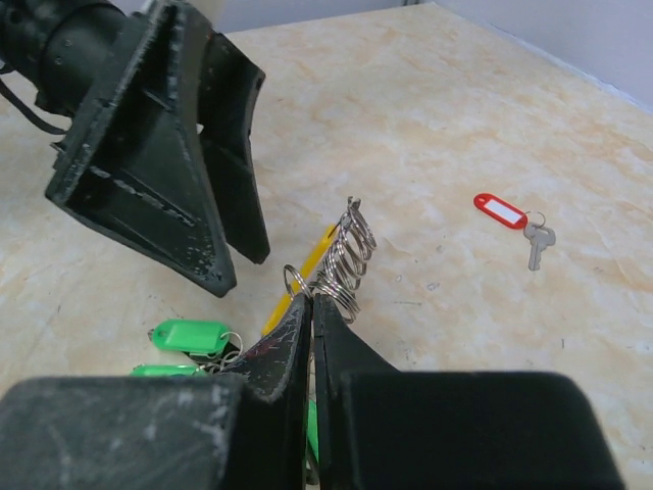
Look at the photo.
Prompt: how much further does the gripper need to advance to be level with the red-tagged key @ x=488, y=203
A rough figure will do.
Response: 7 in

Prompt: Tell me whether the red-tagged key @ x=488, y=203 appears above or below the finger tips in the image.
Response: above

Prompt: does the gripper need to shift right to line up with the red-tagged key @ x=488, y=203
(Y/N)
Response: Y

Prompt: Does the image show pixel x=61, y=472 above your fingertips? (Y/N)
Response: N

